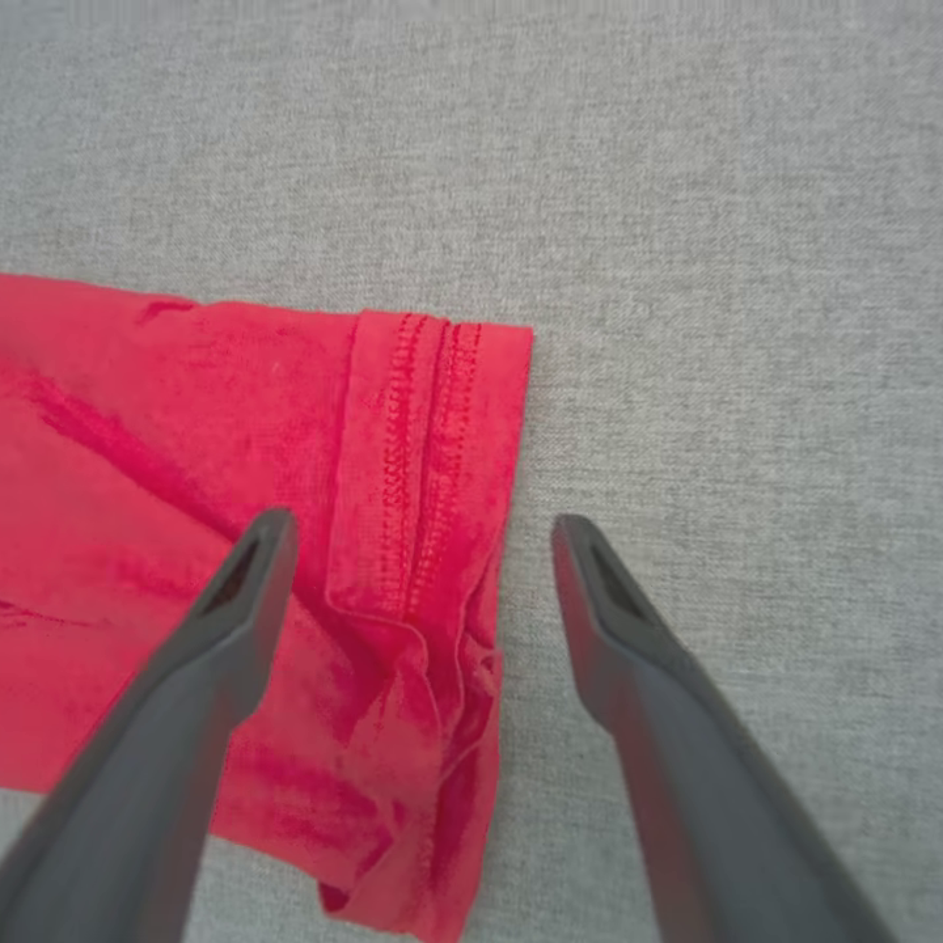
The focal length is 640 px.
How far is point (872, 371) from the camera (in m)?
0.14
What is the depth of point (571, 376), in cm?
15.2
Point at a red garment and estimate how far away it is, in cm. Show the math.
Position in the image: (24, 434)
Edge pixels: (3, 785), (51, 280)
Size in pixels = sqrt((51 - 3)^2 + (785 - 280)^2) = 507 px
Physical size ≈ 14.7 cm
Depth = focal length * physical size / size in pixels = 640 * 14.7 / 507 = 18.6 cm
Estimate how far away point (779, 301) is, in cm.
14.2
